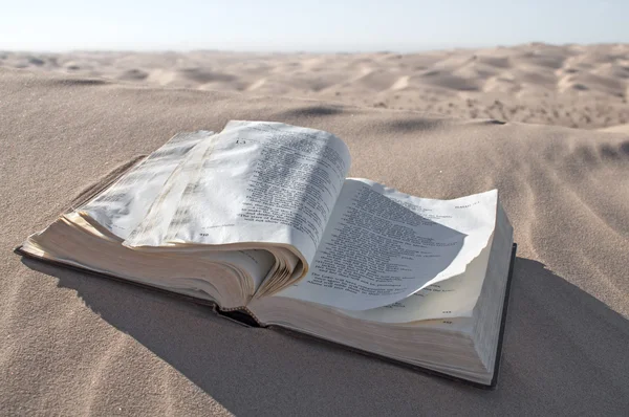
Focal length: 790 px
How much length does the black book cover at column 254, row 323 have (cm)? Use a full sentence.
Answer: Based on the photo, the length of the black book cover at column 254, row 323 is estimated at 29.7 centimetres.
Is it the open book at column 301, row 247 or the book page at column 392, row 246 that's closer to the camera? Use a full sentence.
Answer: Of the open book at column 301, row 247 and the book page at column 392, row 246, nearest the camera position is the open book.
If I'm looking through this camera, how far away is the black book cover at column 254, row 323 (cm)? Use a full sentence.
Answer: The distance between the lens and the black book cover at column 254, row 323 is 47.1 centimetres.
